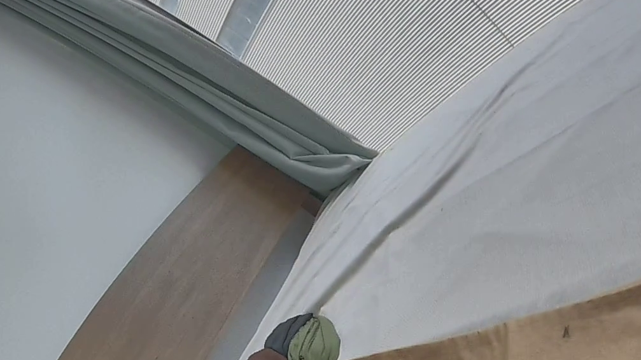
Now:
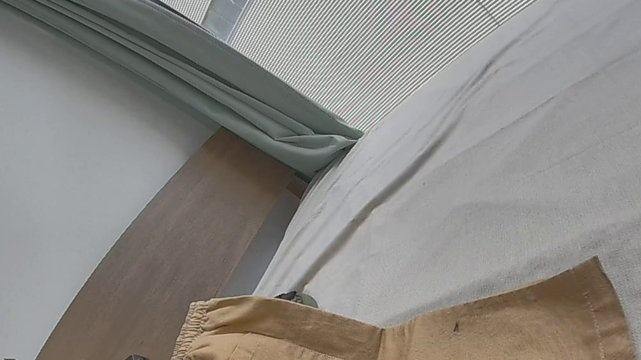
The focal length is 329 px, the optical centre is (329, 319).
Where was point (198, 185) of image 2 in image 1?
[215, 202]
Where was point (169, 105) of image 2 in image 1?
[186, 122]
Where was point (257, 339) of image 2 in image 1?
moved
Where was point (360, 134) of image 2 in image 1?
[375, 154]
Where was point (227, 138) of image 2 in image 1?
[243, 156]
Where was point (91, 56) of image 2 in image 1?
[110, 71]
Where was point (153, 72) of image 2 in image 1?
[171, 89]
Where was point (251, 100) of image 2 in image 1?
[267, 119]
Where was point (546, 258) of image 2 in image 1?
[566, 293]
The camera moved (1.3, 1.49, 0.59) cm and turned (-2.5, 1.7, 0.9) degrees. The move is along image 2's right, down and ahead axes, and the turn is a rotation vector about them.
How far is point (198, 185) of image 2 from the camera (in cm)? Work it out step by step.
Same point in image 1: (215, 202)
Lens distortion: too large to triangulate
Depth by eye ≈ 116.0 cm
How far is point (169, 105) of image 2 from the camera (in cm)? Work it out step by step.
Same point in image 1: (186, 122)
Lens distortion: too large to triangulate
Depth by eye ≈ 119.4 cm
